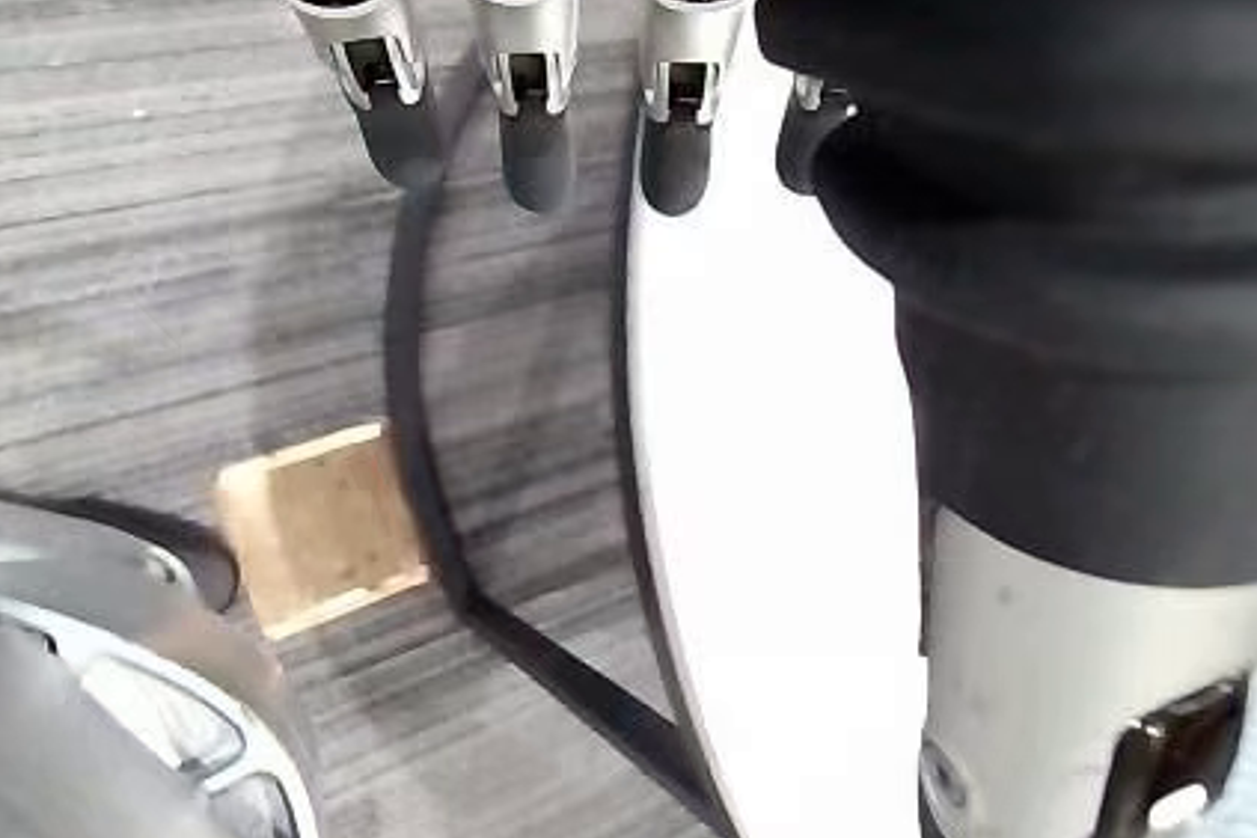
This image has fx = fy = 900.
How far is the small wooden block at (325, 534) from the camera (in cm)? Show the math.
Physical size: about 11.2 cm
Edge pixels: (296, 446), (351, 609)
Apparent size = sqrt((351 - 296)^2 + (609 - 446)^2) = 172 px
Depth = focal length * physical size / apparent size = 900 * 11.2 / 172 = 58.6 cm
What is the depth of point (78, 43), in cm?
51.4
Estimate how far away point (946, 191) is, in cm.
6.2
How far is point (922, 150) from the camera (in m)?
0.063
